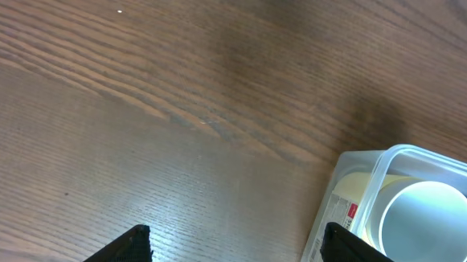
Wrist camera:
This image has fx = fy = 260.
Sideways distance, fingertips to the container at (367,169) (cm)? That's 12.0 cm right.
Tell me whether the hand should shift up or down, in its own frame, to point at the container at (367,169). Move down.
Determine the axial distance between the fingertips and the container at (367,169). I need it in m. 0.124 m.
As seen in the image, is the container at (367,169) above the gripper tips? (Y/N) Y.
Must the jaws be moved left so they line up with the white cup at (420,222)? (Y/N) N
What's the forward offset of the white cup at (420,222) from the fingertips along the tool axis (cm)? 11.0 cm forward.
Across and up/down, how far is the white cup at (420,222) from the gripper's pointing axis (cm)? It's 17.3 cm right and 9.4 cm down.
